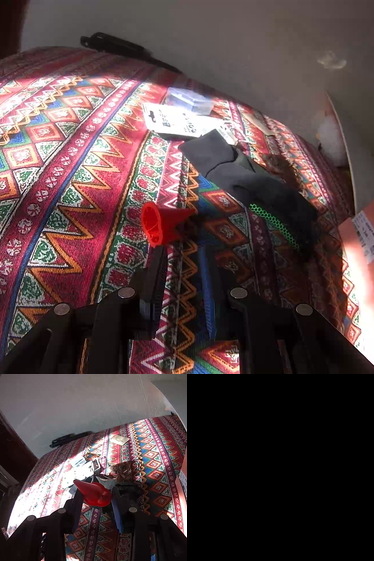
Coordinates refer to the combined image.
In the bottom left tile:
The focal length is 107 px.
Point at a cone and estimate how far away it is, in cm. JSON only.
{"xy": [94, 493], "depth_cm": 10.6}
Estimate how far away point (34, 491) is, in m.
0.46
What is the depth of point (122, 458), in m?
0.36
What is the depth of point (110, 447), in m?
0.43
